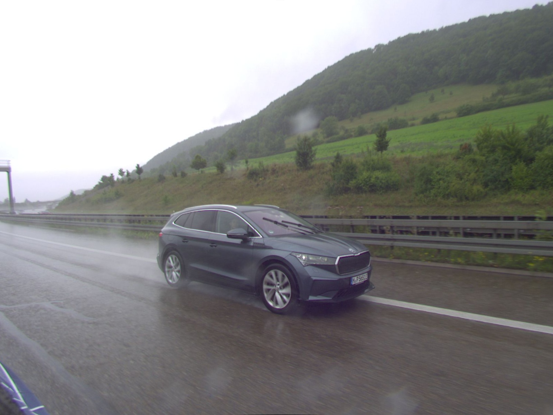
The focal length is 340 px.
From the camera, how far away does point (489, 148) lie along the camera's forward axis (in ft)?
103

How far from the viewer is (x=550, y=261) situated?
293 inches

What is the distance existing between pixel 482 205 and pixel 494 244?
23.3 metres

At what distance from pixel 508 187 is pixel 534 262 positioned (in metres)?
25.6

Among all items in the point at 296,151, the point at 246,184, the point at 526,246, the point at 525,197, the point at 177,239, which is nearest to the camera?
the point at 177,239

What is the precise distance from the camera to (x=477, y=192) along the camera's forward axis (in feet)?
94.3

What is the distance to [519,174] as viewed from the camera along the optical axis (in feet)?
91.1

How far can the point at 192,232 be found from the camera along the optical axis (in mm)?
6415

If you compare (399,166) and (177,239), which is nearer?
(177,239)

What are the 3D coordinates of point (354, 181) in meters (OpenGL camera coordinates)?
(8.94, 2.97, -39.41)

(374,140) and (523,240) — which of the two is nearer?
(523,240)

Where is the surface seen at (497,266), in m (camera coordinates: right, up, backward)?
(5.18, -1.34, -7.99)

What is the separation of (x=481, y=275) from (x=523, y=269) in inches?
33.3

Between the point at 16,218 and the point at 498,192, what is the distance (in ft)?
189

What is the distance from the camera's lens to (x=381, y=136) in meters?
44.0

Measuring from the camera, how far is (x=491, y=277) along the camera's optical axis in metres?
8.05

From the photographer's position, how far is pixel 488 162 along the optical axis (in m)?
30.6

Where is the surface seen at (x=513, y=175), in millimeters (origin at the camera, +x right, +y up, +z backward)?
(19410, 2518, -27864)

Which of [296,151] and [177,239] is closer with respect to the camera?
[177,239]

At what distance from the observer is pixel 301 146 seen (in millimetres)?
54110

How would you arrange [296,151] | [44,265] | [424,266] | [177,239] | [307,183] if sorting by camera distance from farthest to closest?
1. [296,151]
2. [307,183]
3. [44,265]
4. [424,266]
5. [177,239]

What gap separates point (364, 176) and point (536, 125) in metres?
15.8

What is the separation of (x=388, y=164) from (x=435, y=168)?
20.6ft
